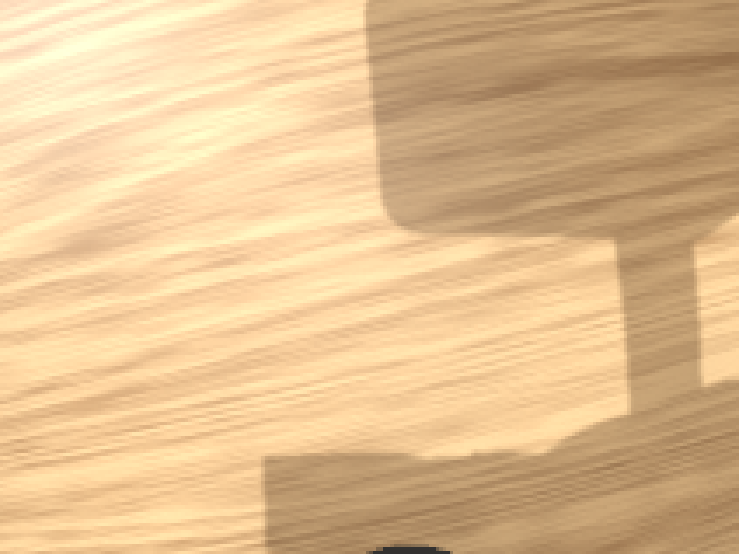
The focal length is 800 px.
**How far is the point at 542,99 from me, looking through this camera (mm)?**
I'd estimate 134 mm.

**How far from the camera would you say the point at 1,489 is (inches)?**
5.7 in.

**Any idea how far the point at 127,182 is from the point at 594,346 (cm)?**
It's about 9.0 cm.

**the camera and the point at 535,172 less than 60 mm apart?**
No.

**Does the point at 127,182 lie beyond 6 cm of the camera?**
Yes.

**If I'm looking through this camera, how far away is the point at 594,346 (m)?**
0.148 m or so.

